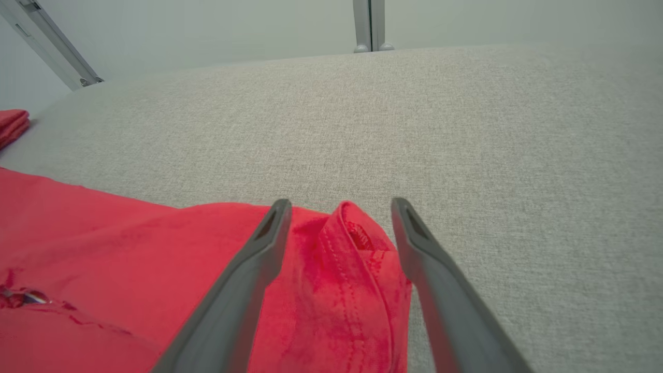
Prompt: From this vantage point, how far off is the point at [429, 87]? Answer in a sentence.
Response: In camera coordinates, the point at [429, 87] has a depth of 10.4 in.

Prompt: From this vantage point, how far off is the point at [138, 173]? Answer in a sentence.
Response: In camera coordinates, the point at [138, 173] has a depth of 9.8 in.

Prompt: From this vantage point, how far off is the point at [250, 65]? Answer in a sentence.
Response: In camera coordinates, the point at [250, 65] has a depth of 16.0 in.

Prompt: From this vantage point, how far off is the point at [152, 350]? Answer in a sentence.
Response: In camera coordinates, the point at [152, 350] has a depth of 5.9 in.

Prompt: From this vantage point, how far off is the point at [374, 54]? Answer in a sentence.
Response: In camera coordinates, the point at [374, 54] has a depth of 14.2 in.

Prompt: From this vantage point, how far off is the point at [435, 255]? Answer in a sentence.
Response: In camera coordinates, the point at [435, 255] has a depth of 3.0 in.

